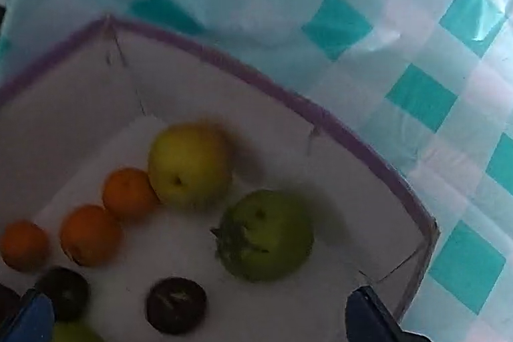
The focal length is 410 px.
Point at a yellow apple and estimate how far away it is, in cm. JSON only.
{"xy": [189, 164], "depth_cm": 26.7}
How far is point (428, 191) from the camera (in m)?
0.298
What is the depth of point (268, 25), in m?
0.320
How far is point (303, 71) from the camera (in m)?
0.354
